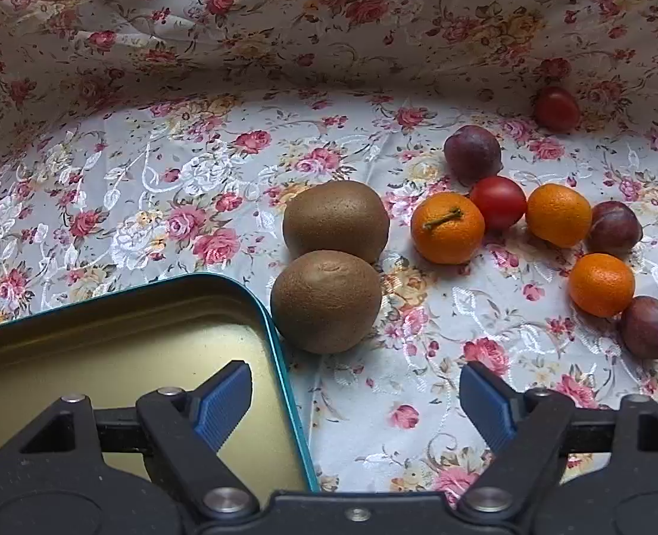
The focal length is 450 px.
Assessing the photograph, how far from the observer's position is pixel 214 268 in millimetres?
266

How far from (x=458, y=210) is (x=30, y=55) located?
15.25 inches

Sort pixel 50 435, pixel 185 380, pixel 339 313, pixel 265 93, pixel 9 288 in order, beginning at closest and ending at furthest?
pixel 50 435
pixel 339 313
pixel 185 380
pixel 9 288
pixel 265 93

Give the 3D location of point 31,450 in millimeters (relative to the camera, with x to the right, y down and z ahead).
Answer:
(-62, 37, 71)

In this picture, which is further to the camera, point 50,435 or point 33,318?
point 33,318

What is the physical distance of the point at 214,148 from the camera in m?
0.313

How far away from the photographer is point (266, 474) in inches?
8.17

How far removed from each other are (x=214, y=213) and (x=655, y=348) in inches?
11.37

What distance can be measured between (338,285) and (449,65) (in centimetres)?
21.7

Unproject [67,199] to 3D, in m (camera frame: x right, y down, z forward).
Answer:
(-0.204, -0.052, 0.300)

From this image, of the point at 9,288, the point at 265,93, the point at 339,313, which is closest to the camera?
the point at 339,313

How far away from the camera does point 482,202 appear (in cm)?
25.8

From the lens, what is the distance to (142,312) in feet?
0.796

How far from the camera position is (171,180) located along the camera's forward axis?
30.0 centimetres

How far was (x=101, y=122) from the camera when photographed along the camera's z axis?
1.083 ft

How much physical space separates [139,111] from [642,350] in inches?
15.91

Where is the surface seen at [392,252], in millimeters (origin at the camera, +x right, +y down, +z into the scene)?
(38, -9, 266)

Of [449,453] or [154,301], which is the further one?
[154,301]

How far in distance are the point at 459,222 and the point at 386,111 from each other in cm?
13.1

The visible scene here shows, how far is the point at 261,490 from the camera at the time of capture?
0.204 meters

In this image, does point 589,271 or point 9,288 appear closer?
point 589,271

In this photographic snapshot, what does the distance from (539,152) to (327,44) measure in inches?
7.26

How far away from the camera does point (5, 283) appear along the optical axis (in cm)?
26.7
